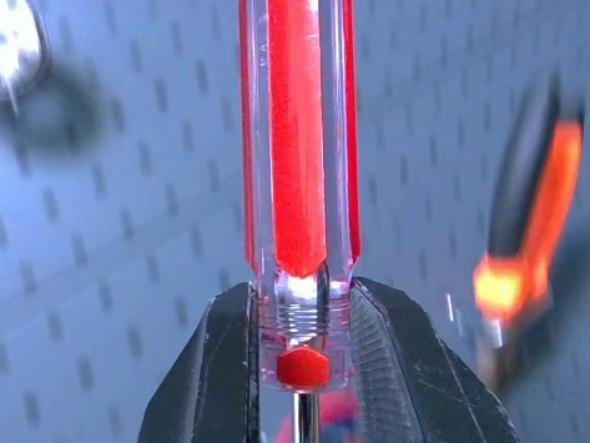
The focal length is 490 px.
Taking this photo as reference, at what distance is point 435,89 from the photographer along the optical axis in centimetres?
33.7

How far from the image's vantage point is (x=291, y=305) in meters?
0.098

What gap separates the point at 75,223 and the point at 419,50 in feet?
0.806

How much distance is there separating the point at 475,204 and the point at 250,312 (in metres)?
0.270

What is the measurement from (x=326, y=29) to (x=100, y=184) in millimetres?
186

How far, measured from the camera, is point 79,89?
26.1 cm

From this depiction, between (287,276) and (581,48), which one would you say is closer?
(287,276)

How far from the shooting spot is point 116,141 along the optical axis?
0.857 ft

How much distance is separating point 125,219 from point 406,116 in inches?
7.33

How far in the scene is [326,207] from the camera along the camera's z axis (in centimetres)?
10.0

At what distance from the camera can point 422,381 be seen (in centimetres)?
6.7

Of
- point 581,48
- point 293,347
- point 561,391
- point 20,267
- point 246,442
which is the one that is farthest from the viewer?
point 581,48

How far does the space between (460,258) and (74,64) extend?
0.251 metres

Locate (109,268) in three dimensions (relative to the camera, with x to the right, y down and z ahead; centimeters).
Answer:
(-9.5, 2.4, 24.4)

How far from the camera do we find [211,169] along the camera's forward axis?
0.275 meters

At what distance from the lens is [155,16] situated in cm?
28.5

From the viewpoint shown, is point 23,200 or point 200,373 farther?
point 23,200

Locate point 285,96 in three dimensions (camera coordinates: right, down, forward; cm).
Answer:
(-0.2, -2.5, 10.1)

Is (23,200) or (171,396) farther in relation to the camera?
(23,200)

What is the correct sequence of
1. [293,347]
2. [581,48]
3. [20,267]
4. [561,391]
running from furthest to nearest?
[581,48], [561,391], [20,267], [293,347]

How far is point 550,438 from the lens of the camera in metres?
0.303

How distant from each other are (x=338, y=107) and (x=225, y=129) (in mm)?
189

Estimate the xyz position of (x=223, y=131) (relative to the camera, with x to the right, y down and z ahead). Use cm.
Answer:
(-4.1, -5.1, 28.3)
